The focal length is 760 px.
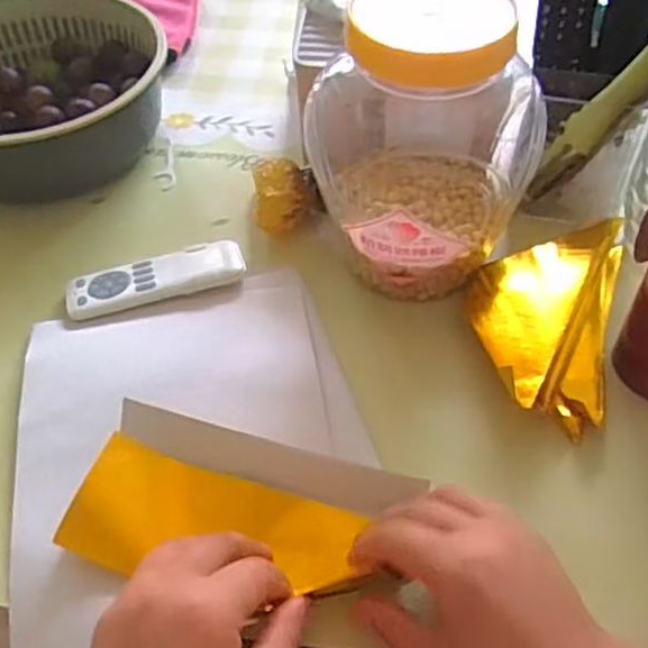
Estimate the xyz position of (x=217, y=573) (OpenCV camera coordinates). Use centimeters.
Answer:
(-4.8, 11.3, 33.7)

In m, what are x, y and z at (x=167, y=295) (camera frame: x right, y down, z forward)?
(-0.111, -0.020, 0.543)

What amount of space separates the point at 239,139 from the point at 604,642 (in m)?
0.515

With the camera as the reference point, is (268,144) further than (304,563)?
Yes

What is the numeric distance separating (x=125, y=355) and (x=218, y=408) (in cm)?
8.0

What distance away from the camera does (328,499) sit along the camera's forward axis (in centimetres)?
42.5

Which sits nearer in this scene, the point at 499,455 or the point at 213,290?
the point at 499,455

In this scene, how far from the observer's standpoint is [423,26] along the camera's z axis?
44.8cm

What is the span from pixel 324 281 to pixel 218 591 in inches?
11.13

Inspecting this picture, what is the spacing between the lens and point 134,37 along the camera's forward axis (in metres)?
0.695

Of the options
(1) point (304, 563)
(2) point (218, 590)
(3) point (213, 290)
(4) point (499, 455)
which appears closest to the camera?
(2) point (218, 590)

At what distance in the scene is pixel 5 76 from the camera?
68.4 cm

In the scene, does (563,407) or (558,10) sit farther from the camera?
(558,10)

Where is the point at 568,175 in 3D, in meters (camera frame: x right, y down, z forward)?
(0.183, -0.110, 0.572)

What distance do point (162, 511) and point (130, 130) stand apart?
0.356 m

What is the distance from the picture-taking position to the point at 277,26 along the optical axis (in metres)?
0.798

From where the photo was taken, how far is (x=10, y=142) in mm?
617

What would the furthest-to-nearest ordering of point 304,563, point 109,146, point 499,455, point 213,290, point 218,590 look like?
1. point 109,146
2. point 213,290
3. point 499,455
4. point 304,563
5. point 218,590

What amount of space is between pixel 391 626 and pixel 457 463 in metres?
0.131

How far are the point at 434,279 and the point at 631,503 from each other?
192 millimetres

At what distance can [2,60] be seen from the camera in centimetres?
71.2

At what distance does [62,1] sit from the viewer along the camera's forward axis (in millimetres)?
715

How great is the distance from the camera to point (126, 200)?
2.114 feet
